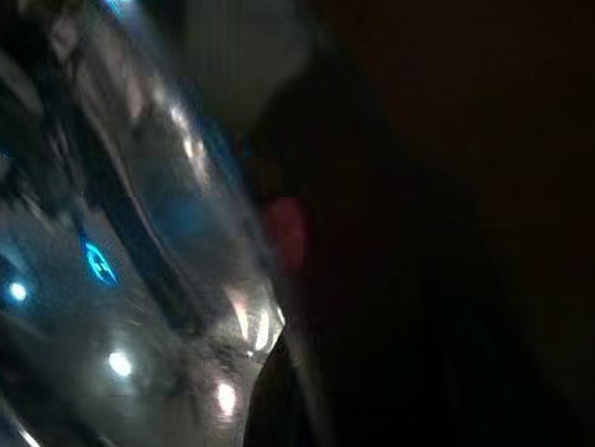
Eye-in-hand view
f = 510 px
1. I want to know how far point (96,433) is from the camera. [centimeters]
18.7
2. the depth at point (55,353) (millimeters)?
192
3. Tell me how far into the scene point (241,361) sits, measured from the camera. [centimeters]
13.7
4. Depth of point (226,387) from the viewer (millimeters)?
144
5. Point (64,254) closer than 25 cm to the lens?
yes
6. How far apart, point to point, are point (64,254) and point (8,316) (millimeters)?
53
